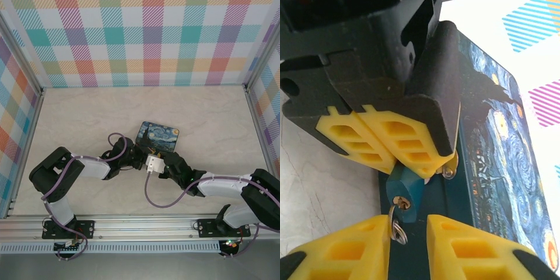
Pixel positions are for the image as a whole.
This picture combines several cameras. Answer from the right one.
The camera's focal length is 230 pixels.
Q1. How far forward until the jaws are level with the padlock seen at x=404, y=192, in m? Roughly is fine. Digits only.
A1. 0.01

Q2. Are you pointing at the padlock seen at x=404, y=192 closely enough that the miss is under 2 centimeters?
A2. yes

